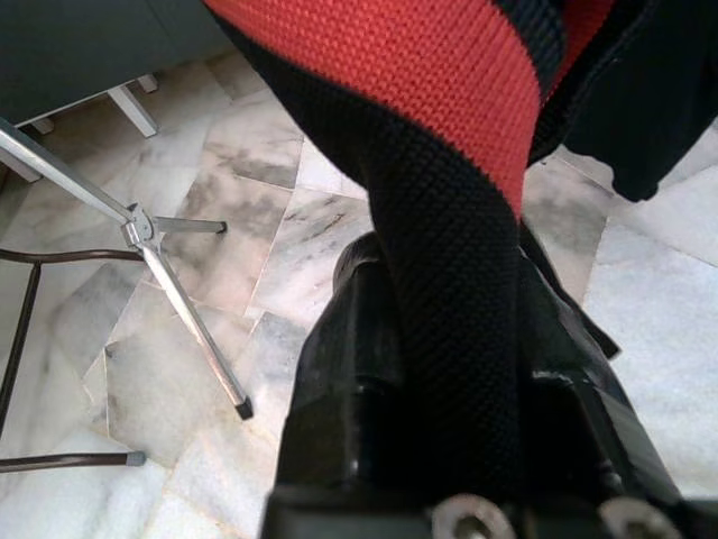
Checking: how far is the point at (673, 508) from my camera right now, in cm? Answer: 6 cm.
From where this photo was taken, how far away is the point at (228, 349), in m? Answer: 0.91 m or so.
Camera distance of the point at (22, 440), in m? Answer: Around 0.92 m.
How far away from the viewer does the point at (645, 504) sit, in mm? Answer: It's roughly 61 mm from the lens.
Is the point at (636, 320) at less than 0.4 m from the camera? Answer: No
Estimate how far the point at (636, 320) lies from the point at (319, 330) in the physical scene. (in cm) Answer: ~83 cm
